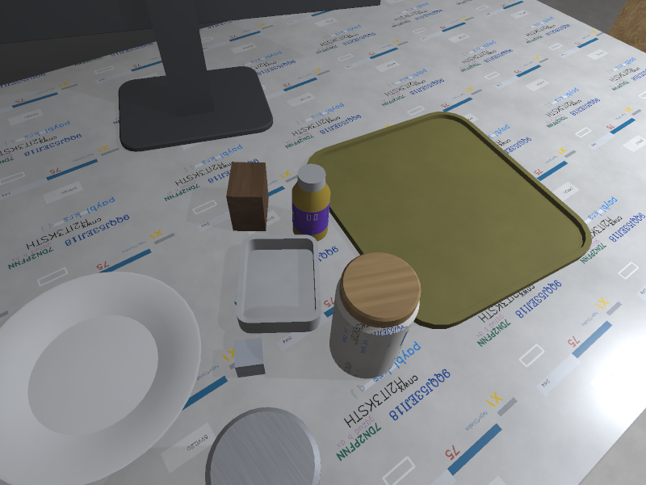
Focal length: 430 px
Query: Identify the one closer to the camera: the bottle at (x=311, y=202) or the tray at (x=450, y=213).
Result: The bottle.
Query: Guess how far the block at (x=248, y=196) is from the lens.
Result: 48cm.
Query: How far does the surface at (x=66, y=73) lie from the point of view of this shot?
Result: 71cm.
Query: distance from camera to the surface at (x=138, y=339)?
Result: 43cm.
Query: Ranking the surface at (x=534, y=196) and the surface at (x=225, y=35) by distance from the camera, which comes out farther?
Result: The surface at (x=225, y=35).
